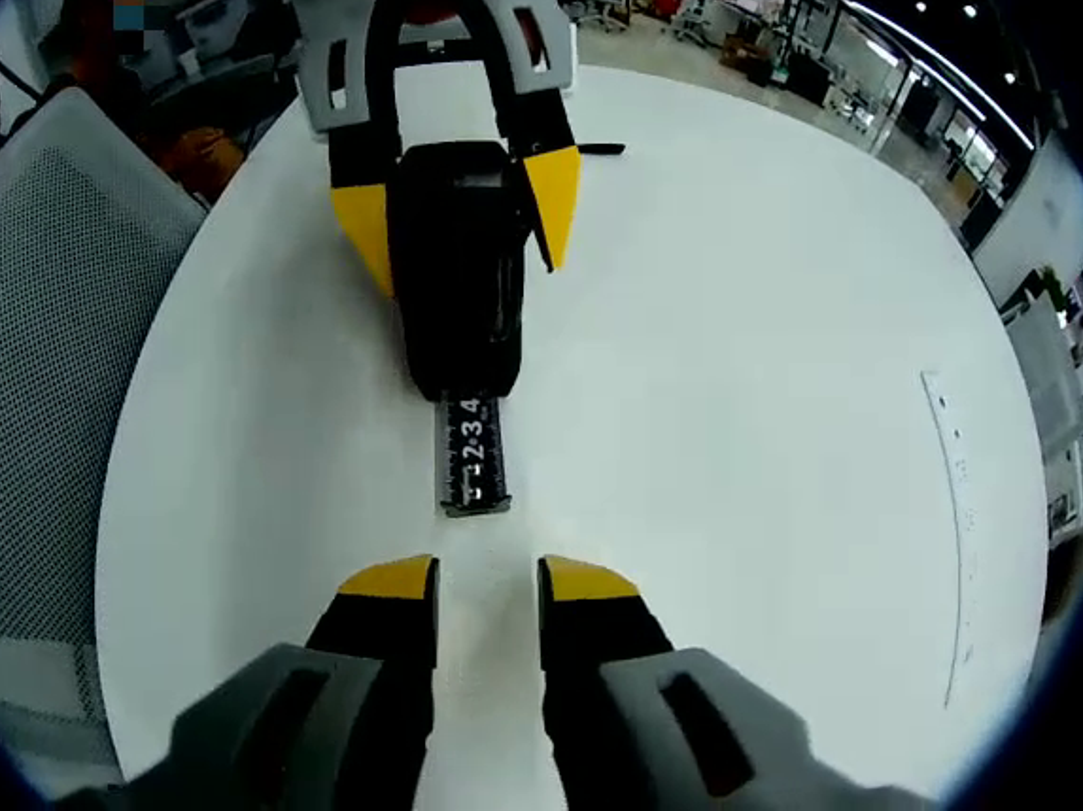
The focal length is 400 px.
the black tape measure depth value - 0.144 m
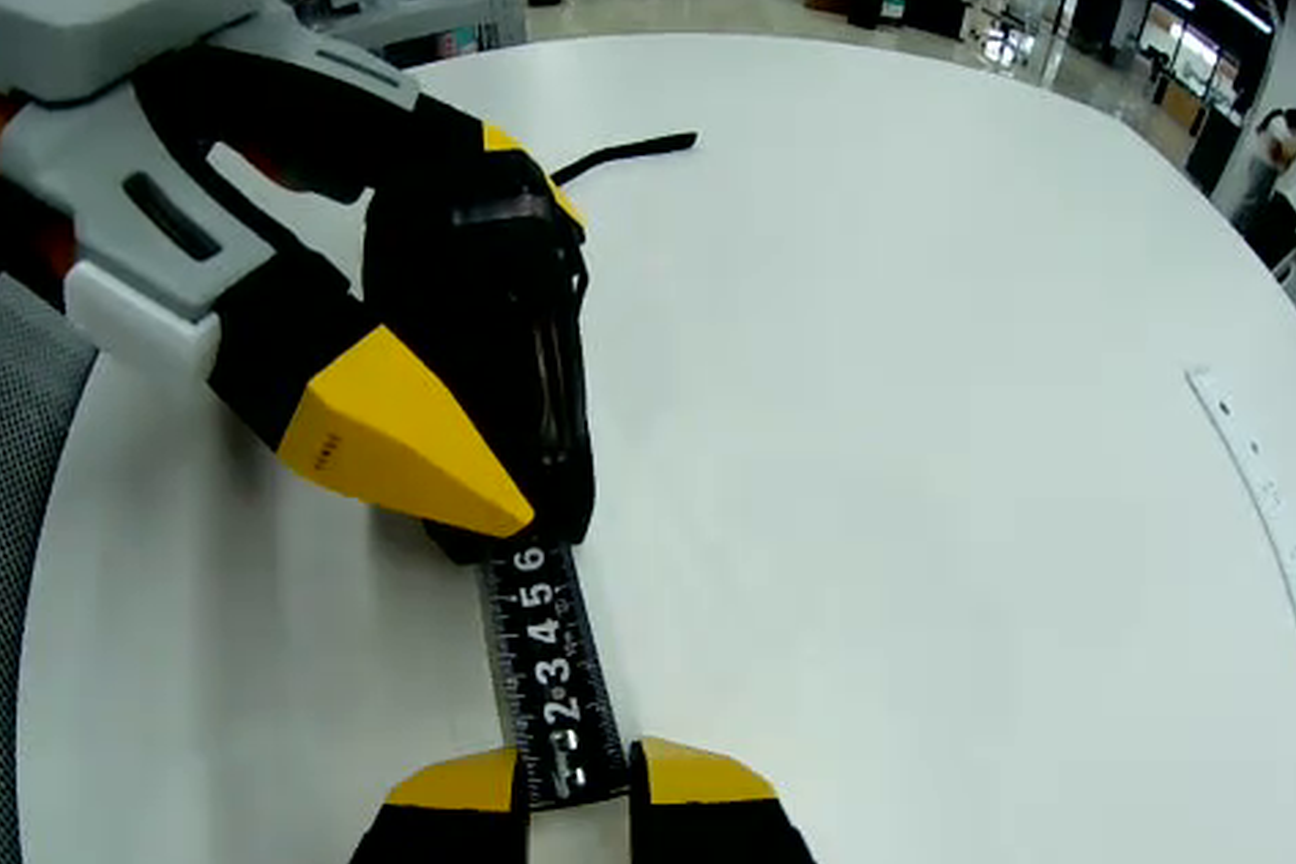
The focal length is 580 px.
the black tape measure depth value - 0.123 m
